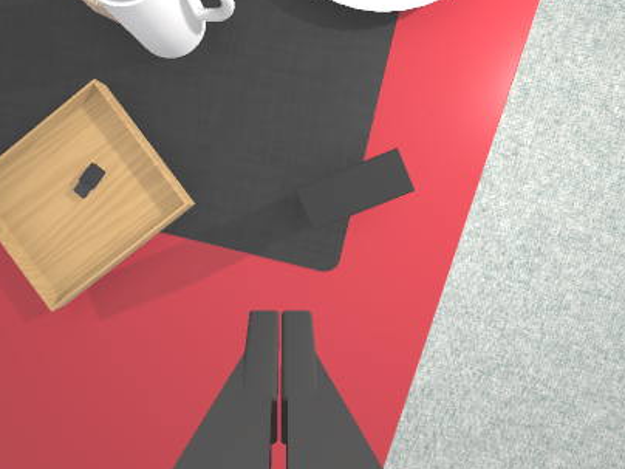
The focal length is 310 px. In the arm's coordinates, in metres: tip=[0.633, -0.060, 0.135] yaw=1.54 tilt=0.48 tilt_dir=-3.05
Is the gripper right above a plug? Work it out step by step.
Plug: at (88, 180)
Going straight down, the gripper lands at: (294, 243)
Offset right in the image ≈ -0.195 m
Offset up in the image ≈ 0.057 m
Image right, in the arm's axes = (cos(yaw), sin(yaw)) = (cos(1.54), sin(1.54)) = (0.031, 1.000)
Image up, in the arm's axes = (-sin(yaw), cos(yaw)) = (-1.000, 0.031)
Move = offset right * image right + offset up * image up = -0.195 * (0.031, 1.000) + 0.057 * (-1.000, 0.031) = (-0.063, -0.193) m
Goal = tip + move = (0.633, -0.060) + (-0.063, -0.193) = (0.570, -0.253) m
Length of the move = sqrt((-0.063)^2 + (-0.193)^2) = 0.203 m
Lined up (within 0.02 m)? 0.203 >= 0.02, so no
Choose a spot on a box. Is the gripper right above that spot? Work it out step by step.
Box: at (355, 189)
Going straight down, the gripper lands at: (294, 243)
Offset right in the image ≈ 0.040 m
Offset up in the image ≈ 0.049 m
Image right, in the arm's axes = (cos(yaw), sin(yaw)) = (cos(1.54), sin(1.54)) = (0.031, 1.000)
Image up, in the arm's axes = (-sin(yaw), cos(yaw)) = (-1.000, 0.031)
Move = offset right * image right + offset up * image up = 0.040 * (0.031, 1.000) + 0.049 * (-1.000, 0.031) = (-0.048, 0.042) m
Goal = tip + move = (0.633, -0.060) + (-0.048, 0.042) = (0.585, -0.018) m
Length of the move = sqrt((-0.048)^2 + 0.042^2) = 0.064 m
Lined up (within 0.02 m)? 0.064 >= 0.02, so no
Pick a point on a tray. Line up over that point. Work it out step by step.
Tray: at (65, 220)
Going straight down, the gripper lands at: (294, 243)
Offset right in the image ≈ -0.223 m
Offset up in the image ≈ 0.017 m
Image right, in the arm's axes = (cos(yaw), sin(yaw)) = (cos(1.54), sin(1.54)) = (0.031, 1.000)
Image up, in the arm's axes = (-sin(yaw), cos(yaw)) = (-1.000, 0.031)
Move = offset right * image right + offset up * image up = -0.223 * (0.031, 1.000) + 0.017 * (-1.000, 0.031) = (-0.024, -0.222) m
Goal = tip + move = (0.633, -0.060) + (-0.024, -0.222) = (0.609, -0.282) m
Length of the move = sqrt((-0.024)^2 + (-0.222)^2) = 0.223 m
Lined up to begin with (within 0.02 m)? 0.223 >= 0.02, so no
